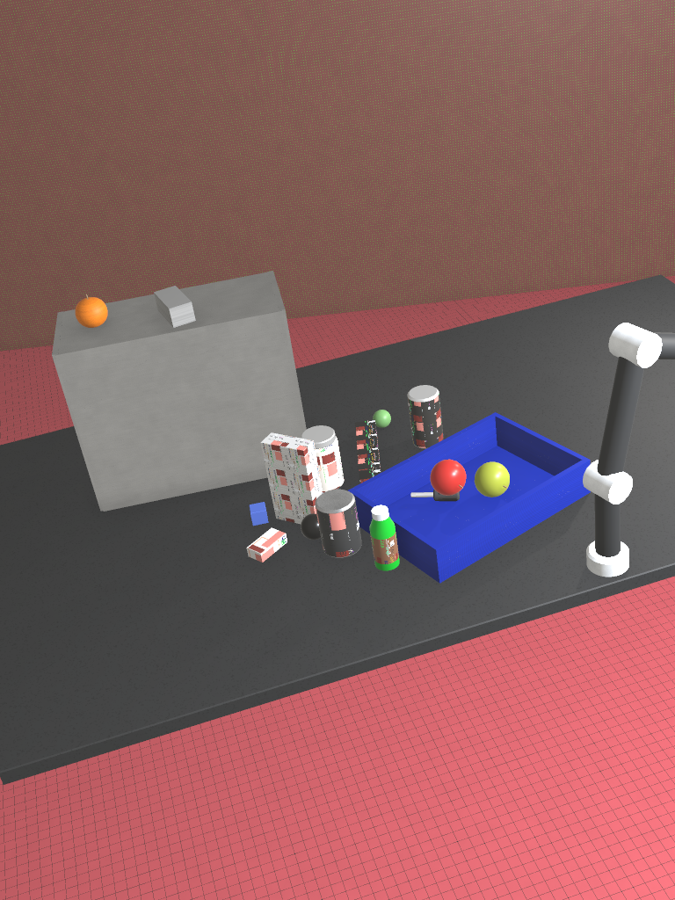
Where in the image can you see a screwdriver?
(436,496)

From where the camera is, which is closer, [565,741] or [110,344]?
[110,344]

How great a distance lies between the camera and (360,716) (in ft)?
9.082

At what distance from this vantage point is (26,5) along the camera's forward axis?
4166 millimetres

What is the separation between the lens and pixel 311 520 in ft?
6.645

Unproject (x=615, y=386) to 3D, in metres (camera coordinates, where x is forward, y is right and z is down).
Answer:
(1.703, 0.441, -0.101)

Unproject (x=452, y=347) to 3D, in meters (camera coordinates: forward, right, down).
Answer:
(2.637, 0.281, -0.251)

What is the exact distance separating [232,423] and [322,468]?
0.208 metres

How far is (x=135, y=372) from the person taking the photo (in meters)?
2.085

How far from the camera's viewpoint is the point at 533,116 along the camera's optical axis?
433.7 centimetres

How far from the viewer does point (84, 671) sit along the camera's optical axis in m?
1.830

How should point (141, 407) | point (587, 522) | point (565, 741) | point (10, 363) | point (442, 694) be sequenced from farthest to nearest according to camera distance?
point (10, 363) > point (442, 694) > point (565, 741) > point (141, 407) > point (587, 522)

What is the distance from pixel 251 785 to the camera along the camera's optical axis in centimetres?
262.8

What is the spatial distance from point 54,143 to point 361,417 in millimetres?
2663

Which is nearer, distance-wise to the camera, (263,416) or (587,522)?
(587,522)

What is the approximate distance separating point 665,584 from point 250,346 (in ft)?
5.094

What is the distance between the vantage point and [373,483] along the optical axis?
81.30 inches

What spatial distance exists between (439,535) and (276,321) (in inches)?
20.39

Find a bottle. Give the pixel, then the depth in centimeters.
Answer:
(383, 539), 190.7 centimeters
